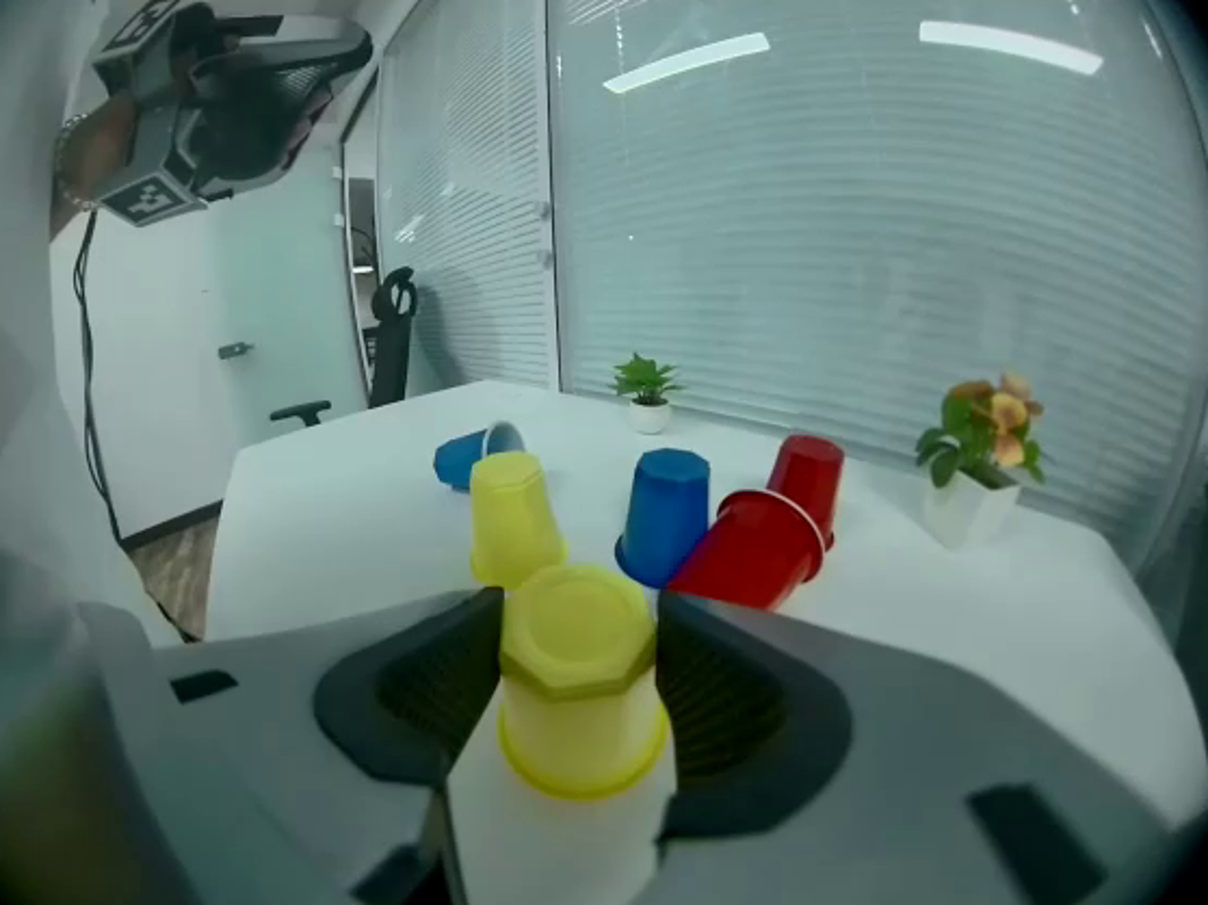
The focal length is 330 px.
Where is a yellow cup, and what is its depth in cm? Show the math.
Position in the image: (518, 538)
Edge pixels: (473, 520), (555, 520)
Apparent size = 555 - 473 = 82 px
Real size ≈ 5.2 cm
Depth = focal length * real size / apparent size = 330 * 5.2 / 82 = 20.9 cm
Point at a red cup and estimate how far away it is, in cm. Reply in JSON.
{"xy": [806, 473], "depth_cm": 20.1}
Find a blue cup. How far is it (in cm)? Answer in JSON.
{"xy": [455, 457], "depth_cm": 31.2}
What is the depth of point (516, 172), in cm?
59.7
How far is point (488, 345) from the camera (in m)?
0.85
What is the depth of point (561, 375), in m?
0.67
